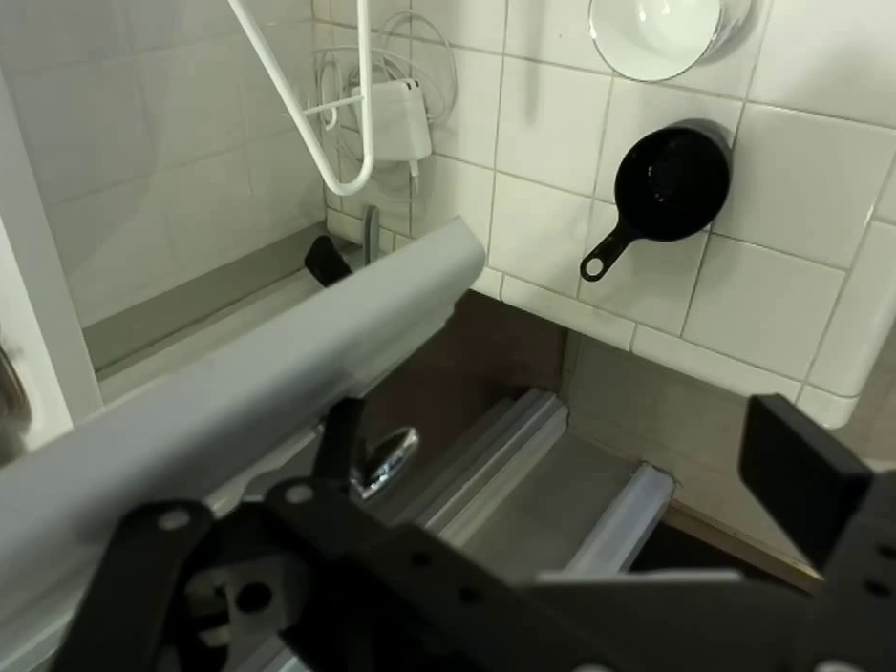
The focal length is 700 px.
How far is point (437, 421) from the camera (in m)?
2.529
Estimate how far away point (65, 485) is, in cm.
11.0
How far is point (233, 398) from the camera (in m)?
0.129
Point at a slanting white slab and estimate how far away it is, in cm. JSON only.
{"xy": [271, 377], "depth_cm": 13.5}
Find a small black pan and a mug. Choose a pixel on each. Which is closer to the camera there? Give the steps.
Small black pan: pixel (668, 184), depth: about 60.0 cm
Mug: pixel (662, 23), depth: about 48.3 cm
Compare the depths: 48.3 < 60.0
Closer: mug
